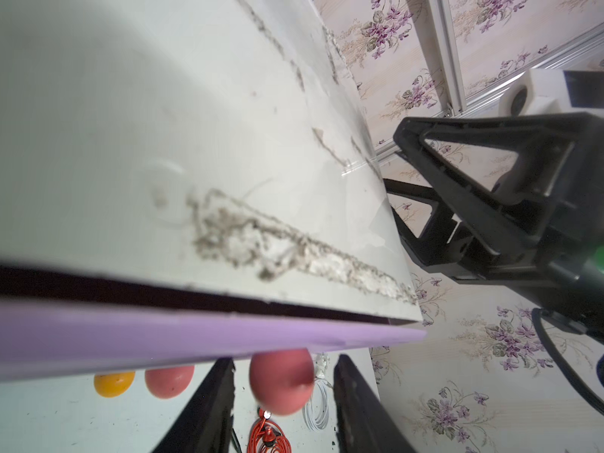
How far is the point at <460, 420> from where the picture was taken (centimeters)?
56.9 cm

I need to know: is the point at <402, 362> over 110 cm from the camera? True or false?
False

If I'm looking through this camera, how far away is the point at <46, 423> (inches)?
6.3 in

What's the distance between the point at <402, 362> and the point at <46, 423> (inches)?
26.7 in

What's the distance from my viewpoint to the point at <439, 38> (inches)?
21.3 in

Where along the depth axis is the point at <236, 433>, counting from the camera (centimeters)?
27.2 cm

